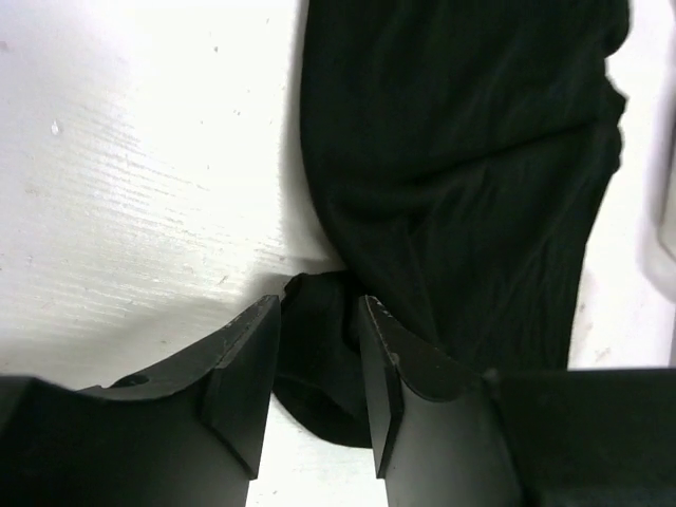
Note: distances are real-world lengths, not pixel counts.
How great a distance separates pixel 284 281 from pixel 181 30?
0.107 meters

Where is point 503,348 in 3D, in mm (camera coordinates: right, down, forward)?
(129, 66, 306)

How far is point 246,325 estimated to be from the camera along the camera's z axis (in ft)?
0.361

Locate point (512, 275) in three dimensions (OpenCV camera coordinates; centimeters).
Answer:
(13.0, 1.1, 29.2)

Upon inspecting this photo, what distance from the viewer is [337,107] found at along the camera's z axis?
0.620ft

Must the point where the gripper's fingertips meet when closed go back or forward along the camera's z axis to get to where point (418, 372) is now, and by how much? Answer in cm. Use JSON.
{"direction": "back", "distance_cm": 7.2}

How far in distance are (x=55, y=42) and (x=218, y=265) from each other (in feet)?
0.295

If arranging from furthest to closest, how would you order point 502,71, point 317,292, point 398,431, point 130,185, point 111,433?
point 502,71 → point 317,292 → point 130,185 → point 398,431 → point 111,433

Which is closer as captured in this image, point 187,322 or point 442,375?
point 442,375

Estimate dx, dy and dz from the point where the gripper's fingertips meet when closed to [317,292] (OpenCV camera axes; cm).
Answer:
(-0.1, -0.1, 4.1)

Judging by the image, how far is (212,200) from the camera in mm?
162

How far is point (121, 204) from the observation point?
5.60 inches

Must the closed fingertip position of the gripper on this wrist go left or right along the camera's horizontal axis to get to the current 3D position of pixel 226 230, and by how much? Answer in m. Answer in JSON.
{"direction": "left", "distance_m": 0.037}

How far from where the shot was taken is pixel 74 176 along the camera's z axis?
0.436 ft

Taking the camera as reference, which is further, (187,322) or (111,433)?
(187,322)

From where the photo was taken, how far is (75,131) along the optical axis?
132 millimetres

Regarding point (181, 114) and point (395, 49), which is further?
point (395, 49)

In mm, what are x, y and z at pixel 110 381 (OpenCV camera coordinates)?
(-77, 43, 143)

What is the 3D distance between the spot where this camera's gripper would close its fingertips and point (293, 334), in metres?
0.041

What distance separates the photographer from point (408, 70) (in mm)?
216

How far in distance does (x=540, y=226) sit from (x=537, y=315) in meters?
0.077

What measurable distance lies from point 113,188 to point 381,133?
12.5 cm

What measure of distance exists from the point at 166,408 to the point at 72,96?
0.123 meters

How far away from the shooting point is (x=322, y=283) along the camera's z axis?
194mm

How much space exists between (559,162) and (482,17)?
0.437 feet

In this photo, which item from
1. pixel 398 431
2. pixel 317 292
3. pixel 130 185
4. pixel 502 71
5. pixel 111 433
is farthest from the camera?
pixel 502 71

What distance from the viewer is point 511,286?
294 mm
